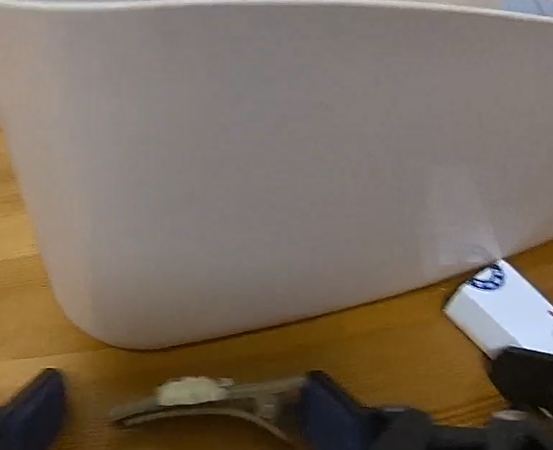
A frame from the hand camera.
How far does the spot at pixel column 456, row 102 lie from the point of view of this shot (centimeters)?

The spot at pixel column 456, row 102 is at a depth of 12.6 cm.

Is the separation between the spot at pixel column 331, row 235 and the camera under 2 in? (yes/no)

no

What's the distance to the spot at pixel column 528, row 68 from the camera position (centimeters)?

The range from the camera to the spot at pixel column 528, row 68 is 12.7 cm.

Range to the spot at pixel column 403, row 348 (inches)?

The distance between the lens and the spot at pixel column 403, row 348 is 7.4 in.

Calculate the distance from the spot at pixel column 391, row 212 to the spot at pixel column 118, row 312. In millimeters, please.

A straight line from the spot at pixel column 391, row 212 to the spot at pixel column 118, row 312 would be 83 mm long.

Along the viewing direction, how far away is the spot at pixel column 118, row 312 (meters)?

The z-distance from the camera to the spot at pixel column 118, row 312 is 0.148 m.

